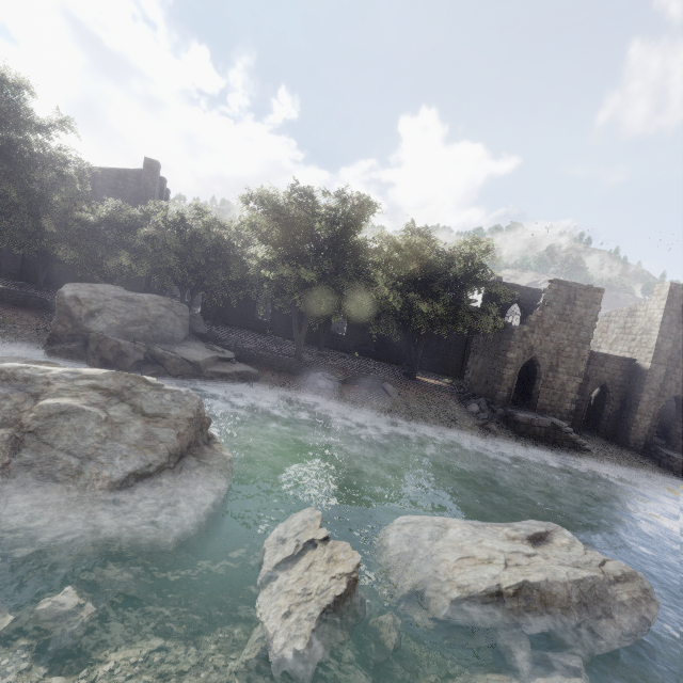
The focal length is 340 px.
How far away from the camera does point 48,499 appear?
23.3ft

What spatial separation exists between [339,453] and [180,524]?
8489mm

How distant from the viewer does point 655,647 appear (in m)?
8.23

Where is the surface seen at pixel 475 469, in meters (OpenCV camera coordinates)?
(6.67, 6.35, 17.00)

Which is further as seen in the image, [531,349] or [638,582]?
[531,349]

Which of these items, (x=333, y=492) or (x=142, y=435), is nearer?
(x=142, y=435)

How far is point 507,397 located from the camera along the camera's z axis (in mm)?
25109

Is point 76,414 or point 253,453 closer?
point 76,414

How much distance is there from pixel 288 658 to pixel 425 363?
1375 inches

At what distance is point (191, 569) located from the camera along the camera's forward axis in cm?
778

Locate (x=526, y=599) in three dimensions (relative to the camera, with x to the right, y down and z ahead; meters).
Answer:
(3.96, 5.51, 7.30)

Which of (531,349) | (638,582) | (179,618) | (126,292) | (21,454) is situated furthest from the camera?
(531,349)

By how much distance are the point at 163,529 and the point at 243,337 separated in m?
21.5

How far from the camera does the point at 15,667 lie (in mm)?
5203

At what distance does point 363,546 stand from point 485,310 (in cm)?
1985

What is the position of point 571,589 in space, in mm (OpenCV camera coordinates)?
(5238, 5651, 7777)

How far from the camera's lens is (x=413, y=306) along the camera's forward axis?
23.6m

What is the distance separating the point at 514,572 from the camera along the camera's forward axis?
777 centimetres

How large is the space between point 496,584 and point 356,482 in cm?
670

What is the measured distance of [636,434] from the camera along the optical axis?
25844 mm

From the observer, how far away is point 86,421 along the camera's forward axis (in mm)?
8188

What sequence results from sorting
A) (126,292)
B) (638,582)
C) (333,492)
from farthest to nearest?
(126,292) > (333,492) > (638,582)

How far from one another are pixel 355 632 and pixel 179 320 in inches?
696
